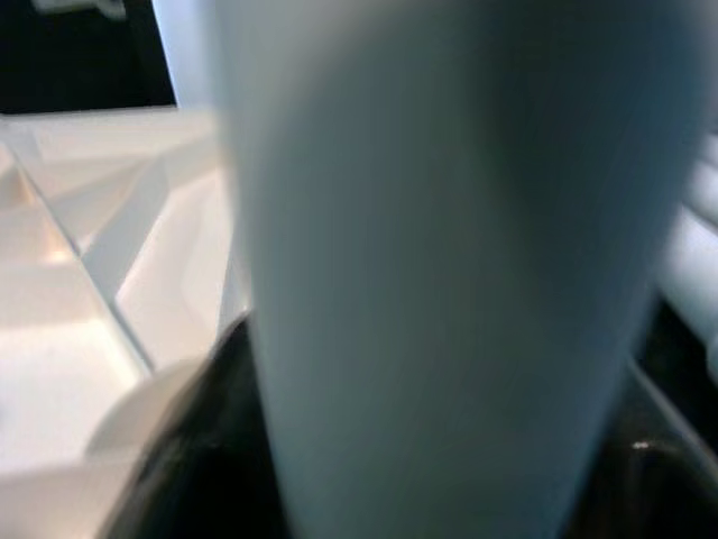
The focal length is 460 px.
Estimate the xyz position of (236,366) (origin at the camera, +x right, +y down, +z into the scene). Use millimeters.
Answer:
(-17, 14, 61)

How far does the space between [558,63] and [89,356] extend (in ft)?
0.758

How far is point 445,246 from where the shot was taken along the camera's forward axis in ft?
0.172

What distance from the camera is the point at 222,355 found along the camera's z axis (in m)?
0.065

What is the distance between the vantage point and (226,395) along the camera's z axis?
5.8 cm

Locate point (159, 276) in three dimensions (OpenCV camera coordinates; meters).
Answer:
(-0.127, 0.007, 0.286)

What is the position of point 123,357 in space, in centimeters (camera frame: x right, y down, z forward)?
(-11.1, 4.3, 21.2)

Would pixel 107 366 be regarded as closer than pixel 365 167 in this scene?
No

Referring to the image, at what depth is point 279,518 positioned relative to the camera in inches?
2.25

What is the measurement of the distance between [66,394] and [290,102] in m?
0.192

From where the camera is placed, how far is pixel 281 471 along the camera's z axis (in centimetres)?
5.8

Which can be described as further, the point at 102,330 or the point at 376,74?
the point at 102,330

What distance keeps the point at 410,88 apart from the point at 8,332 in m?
0.260

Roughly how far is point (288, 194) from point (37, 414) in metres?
0.185

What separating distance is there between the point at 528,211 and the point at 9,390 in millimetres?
231

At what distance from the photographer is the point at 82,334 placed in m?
0.228

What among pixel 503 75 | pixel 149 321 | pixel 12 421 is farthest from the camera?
pixel 149 321

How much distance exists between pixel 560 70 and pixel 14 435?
215 millimetres

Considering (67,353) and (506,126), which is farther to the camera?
(67,353)

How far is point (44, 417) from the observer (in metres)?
0.179

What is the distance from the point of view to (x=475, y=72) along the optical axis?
0.049 meters

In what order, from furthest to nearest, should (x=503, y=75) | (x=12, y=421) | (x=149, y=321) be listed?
(x=149, y=321) > (x=12, y=421) > (x=503, y=75)

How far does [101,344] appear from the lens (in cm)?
22.2
